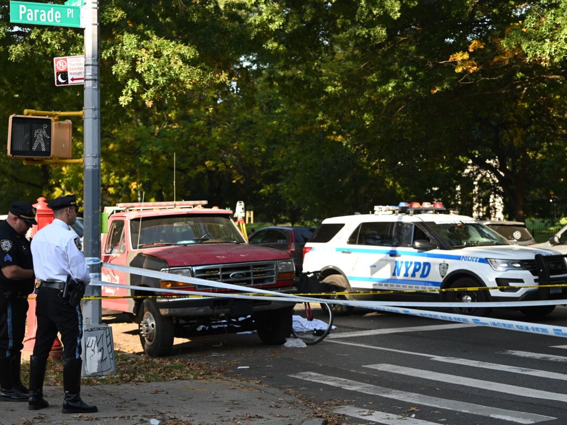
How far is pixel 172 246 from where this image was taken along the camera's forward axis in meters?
12.0

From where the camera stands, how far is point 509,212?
3655 centimetres

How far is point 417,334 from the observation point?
13131 millimetres

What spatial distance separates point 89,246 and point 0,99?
16090 millimetres

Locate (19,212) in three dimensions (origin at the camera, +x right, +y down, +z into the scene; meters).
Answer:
(-2.40, 0.00, 7.72)

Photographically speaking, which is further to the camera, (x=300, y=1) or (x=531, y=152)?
(x=531, y=152)

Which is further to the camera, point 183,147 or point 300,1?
point 183,147

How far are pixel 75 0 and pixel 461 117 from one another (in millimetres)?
17427

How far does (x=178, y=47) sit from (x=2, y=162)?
2522cm

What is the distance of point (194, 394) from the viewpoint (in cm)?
825

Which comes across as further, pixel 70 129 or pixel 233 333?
pixel 233 333

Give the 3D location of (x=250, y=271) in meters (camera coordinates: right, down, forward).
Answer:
(-0.44, 0.79, 11.35)

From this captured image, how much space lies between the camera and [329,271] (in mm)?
15851

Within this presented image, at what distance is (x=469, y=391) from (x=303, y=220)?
140ft

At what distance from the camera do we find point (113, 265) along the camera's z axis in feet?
32.0

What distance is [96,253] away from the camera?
9.09 meters

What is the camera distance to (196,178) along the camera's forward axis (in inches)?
1900

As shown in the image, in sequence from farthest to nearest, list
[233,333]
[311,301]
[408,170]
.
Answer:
[408,170], [233,333], [311,301]

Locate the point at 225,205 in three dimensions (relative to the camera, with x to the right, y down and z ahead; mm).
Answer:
(-3530, -433, 51191)

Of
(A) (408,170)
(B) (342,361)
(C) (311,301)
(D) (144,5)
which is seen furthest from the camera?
(A) (408,170)

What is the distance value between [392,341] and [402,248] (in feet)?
9.06

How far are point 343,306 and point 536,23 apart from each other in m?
7.43

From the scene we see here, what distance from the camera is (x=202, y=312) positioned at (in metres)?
10.8
